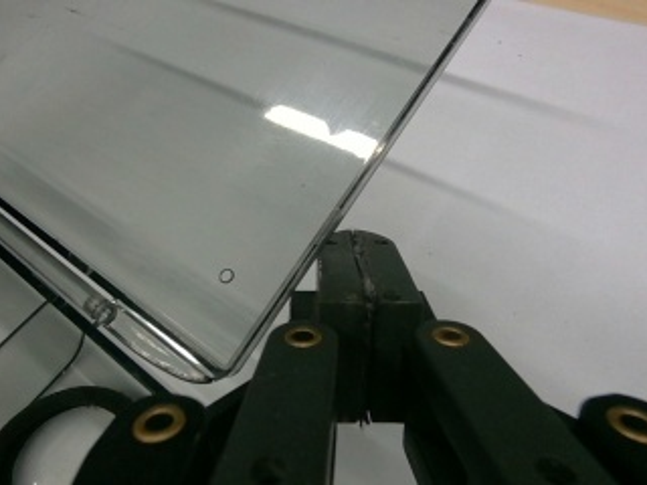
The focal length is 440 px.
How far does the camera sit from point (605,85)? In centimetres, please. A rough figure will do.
18 centimetres
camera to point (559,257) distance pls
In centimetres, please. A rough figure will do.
14 centimetres
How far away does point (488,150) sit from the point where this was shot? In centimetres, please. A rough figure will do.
16 centimetres
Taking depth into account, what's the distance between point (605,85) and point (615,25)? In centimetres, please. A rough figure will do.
4 centimetres
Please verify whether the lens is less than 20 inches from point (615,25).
Yes
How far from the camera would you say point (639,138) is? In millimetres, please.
160 millimetres
